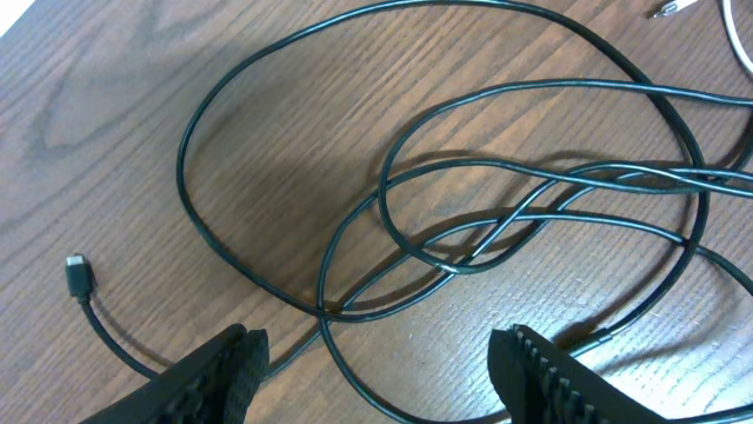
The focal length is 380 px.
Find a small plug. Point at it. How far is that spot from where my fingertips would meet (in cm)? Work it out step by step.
Where the fingertips would meet: pixel (375, 348), depth ≈ 9.5 cm
Small plug: pixel (78, 273), depth ≈ 24.1 cm
Ahead = object depth − fingertip depth = 24.1 − 9.5 = 14.6 cm
Right of the fingertips ≈ -19.1 cm
Down from the fingertips ≈ 0.5 cm
Distance = √(ahead² + right² + down²) = √(14.6² + (-19.1)² + 0.5²) = 24.0 cm
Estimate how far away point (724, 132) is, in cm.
20.6
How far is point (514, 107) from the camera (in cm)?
22.5
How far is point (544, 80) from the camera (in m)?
0.223
